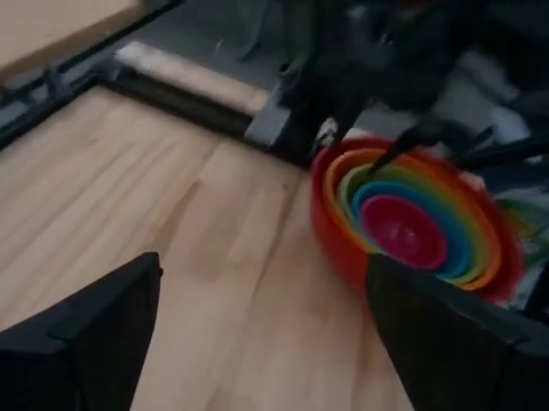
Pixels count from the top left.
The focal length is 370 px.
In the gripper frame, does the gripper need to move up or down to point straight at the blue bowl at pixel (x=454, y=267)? down
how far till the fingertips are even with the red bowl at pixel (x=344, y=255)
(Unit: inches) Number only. 10.3
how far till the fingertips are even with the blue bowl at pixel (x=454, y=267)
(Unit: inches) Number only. 11.7
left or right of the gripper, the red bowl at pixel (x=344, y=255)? right
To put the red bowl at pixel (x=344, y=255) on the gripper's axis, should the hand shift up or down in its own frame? down
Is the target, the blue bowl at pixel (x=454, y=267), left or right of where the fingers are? right
